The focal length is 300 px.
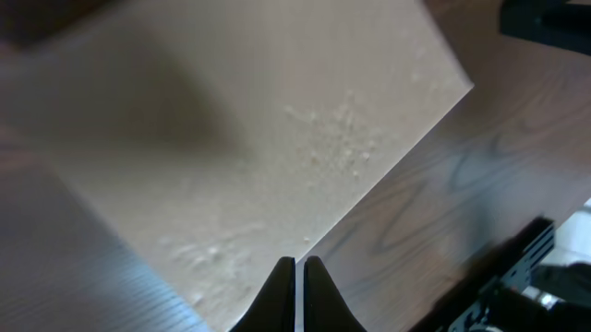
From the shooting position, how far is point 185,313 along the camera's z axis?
10.22 inches

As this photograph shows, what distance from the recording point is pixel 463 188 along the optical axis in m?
0.416

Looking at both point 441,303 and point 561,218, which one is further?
point 561,218

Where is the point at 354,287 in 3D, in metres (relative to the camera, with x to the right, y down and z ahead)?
(0.067, 0.142, 0.350)

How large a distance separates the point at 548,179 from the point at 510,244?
5.69 inches

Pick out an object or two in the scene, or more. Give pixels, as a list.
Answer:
- lid (249, 138)

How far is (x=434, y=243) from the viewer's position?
407mm

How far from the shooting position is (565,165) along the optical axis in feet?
1.814

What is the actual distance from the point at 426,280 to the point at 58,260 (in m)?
0.413

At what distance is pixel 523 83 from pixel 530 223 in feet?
0.834

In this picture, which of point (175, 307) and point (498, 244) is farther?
point (498, 244)

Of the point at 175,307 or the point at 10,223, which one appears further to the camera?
the point at 175,307

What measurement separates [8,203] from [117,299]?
0.331 ft

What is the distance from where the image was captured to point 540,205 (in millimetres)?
535

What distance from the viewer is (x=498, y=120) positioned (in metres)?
0.428

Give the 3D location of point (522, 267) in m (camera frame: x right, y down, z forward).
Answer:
(0.362, 0.164, 0.477)

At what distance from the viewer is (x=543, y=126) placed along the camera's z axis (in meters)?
0.491

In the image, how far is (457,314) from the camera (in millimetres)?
422
